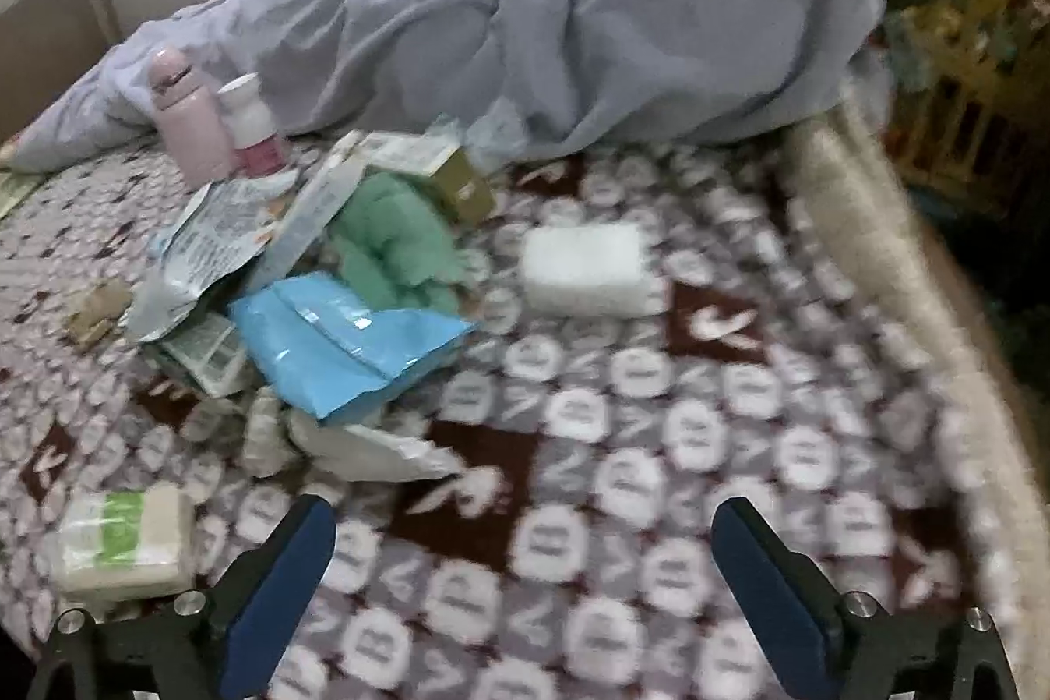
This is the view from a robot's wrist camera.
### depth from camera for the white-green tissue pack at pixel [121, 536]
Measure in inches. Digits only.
5.7

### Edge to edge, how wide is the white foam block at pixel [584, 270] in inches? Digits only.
2.4

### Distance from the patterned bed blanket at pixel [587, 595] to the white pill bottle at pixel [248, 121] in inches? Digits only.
17.7

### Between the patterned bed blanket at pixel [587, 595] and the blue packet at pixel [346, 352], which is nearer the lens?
patterned bed blanket

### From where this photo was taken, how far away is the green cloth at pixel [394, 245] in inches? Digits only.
9.1

